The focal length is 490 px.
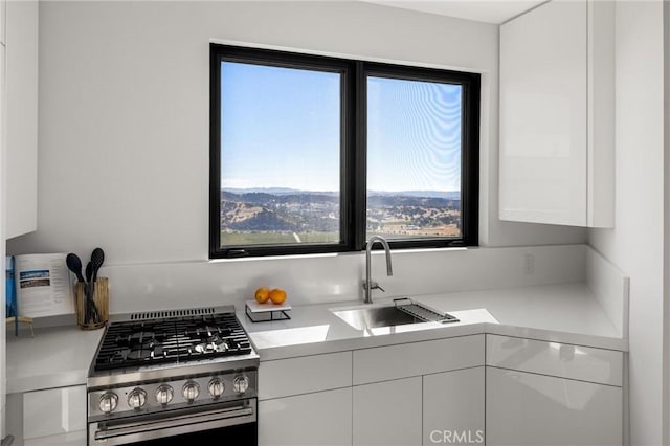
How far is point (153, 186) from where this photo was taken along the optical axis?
2207 mm

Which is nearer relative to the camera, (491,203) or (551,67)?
(551,67)

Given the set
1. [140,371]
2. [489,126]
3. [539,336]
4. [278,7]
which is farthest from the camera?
[489,126]

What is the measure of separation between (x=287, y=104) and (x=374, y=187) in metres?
0.66

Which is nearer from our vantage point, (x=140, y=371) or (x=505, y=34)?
(x=140, y=371)

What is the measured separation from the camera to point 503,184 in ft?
9.14

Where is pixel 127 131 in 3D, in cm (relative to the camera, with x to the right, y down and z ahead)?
(-92, -41, 216)

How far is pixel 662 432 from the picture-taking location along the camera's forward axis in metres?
1.71

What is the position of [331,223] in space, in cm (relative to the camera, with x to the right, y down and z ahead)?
(-2, 0, 263)

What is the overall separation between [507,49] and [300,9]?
119 centimetres

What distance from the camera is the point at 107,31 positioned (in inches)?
83.4

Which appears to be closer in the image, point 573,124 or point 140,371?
point 140,371

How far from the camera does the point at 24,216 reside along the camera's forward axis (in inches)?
70.5

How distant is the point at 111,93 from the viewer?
2127mm

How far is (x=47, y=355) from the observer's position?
168 cm

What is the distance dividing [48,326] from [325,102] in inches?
65.8

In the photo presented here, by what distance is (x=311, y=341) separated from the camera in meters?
1.83

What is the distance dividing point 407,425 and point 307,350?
559 millimetres

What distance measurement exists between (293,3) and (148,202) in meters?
1.21

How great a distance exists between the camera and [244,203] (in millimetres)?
2465

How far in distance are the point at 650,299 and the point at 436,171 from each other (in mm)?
1338

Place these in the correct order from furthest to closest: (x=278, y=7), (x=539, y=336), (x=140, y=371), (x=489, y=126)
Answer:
(x=489, y=126) > (x=278, y=7) > (x=539, y=336) > (x=140, y=371)

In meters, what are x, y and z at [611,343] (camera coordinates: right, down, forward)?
(1.11, 0.48, 1.94)
